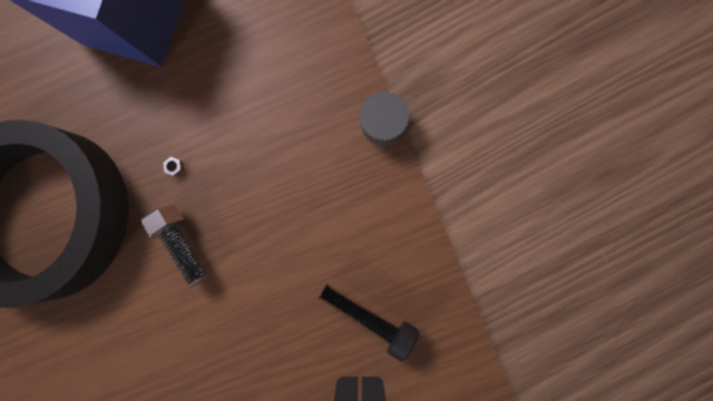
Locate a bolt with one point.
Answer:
(383, 329)

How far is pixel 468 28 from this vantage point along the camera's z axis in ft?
0.768

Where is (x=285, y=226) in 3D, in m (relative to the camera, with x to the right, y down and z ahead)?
(-0.041, 0.015, 0.232)

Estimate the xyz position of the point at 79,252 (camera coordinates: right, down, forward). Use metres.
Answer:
(-0.148, 0.028, 0.215)

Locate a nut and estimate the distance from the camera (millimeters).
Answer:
[168, 166], 238 millimeters

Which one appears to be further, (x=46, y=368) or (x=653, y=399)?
(x=46, y=368)

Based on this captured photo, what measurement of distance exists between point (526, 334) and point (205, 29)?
0.841 ft

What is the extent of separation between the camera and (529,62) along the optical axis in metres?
0.230

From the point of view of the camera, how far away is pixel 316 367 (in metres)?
0.224

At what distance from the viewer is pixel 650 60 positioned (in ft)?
0.736

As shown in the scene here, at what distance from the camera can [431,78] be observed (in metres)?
0.233

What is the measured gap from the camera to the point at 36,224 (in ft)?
0.800

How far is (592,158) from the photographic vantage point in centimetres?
22.2

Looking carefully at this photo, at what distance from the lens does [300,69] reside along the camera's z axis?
0.239 meters

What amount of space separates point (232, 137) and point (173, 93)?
0.047 metres

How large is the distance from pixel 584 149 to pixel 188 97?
231 mm

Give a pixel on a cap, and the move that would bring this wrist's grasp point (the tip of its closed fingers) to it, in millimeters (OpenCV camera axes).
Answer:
(384, 118), offset (14, -95, 100)

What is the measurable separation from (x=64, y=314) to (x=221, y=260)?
10.0 cm
